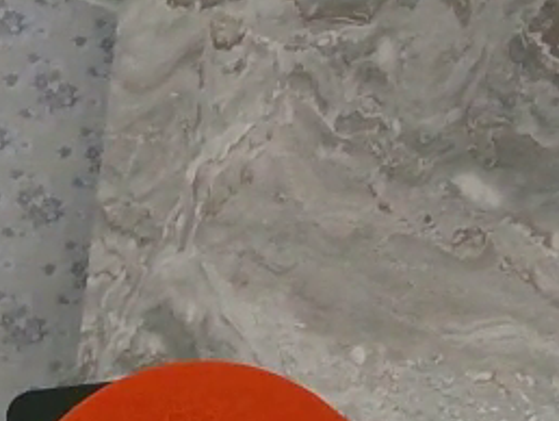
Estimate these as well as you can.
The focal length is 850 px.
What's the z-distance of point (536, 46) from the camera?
Its depth is about 16.3 in.
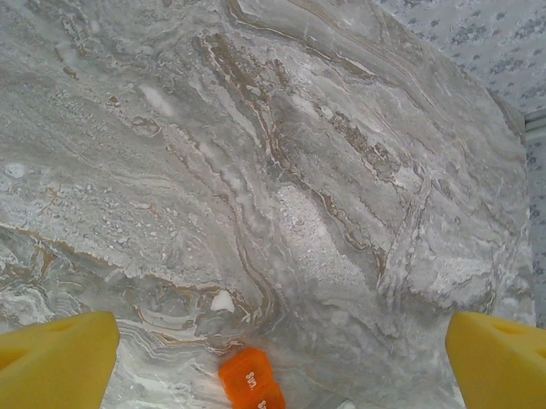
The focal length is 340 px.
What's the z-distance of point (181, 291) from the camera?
Its depth is about 10.6 in.
